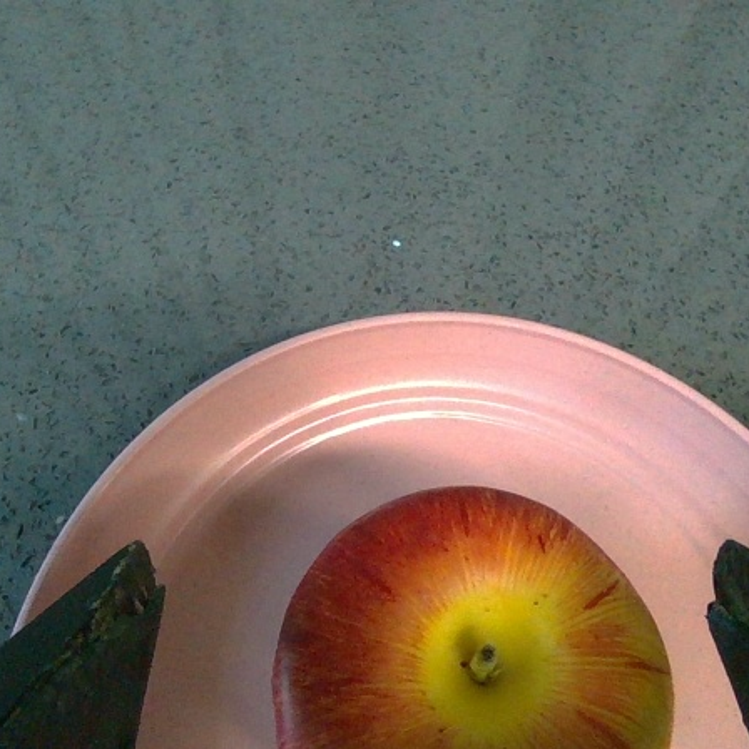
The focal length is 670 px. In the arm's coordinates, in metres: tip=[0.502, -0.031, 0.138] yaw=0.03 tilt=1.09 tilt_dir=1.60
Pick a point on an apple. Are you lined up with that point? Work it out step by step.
Apple: pixel (468, 656)
Spot straight below the gripper: (413, 575)
Error right in the image ≈ 0.009 m
Error up in the image ≈ -0.012 m
Image right, in the arm's axes = (cos(yaw), sin(yaw)) = (cos(0.03), sin(0.03)) = (1.000, 0.030)
Image up, in the arm's axes = (-sin(yaw), cos(yaw)) = (-0.030, 1.000)
Move = error right * image right + error up * image up = 0.009 * (1.000, 0.030) + (-0.012) * (-0.030, 1.000) = (0.009, -0.012) m
New position = tip + move = (0.502, -0.031) + (0.009, -0.012) = (0.511, -0.043) m
Distance to move = sqrt(0.009^2 + (-0.012)^2) = 0.015 m
Lined up (within 0.02 m)? 0.015 < 0.02, so yes
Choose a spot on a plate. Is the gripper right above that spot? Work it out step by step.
Plate: pixel (350, 417)
Spot straight below the gripper: (413, 575)
Error right in the image ≈ -0.011 m
Error up in the image ≈ 0.063 m
Image right, in the arm's axes = (cos(yaw), sin(yaw)) = (cos(0.03), sin(0.03)) = (1.000, 0.030)
Image up, in the arm's axes = (-sin(yaw), cos(yaw)) = (-0.030, 1.000)
Move = error right * image right + error up * image up = -0.011 * (1.000, 0.030) + 0.063 * (-0.030, 1.000) = (-0.013, 0.063) m
New position = tip + move = (0.502, -0.031) + (-0.013, 0.063) = (0.489, 0.032) m
Distance to move = sqrt((-0.013)^2 + 0.063^2) = 0.064 m
Lined up (within 0.02 m)? 0.064 >= 0.02, so no
